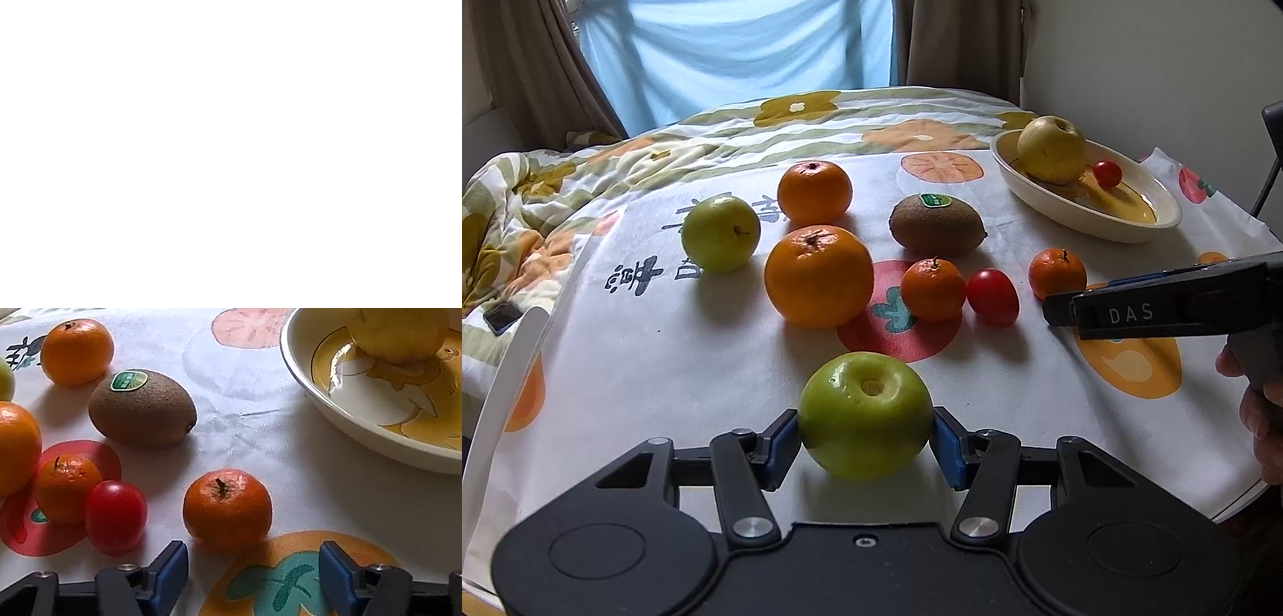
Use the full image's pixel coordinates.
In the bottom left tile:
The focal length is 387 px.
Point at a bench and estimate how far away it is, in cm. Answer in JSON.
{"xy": [245, 368], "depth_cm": 26.4}
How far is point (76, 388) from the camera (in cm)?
26.8
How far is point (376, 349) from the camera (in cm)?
23.3
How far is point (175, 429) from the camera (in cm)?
20.2
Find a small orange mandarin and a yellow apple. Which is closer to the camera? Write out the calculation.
Small orange mandarin: pixel (226, 508), depth ≈ 15.5 cm
Yellow apple: pixel (398, 313), depth ≈ 21.2 cm
Comparison: 15.5 < 21.2
Answer: small orange mandarin
